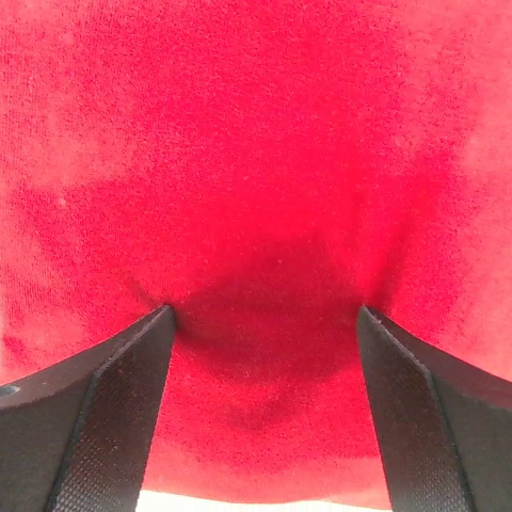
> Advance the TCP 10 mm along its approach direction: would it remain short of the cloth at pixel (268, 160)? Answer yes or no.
yes
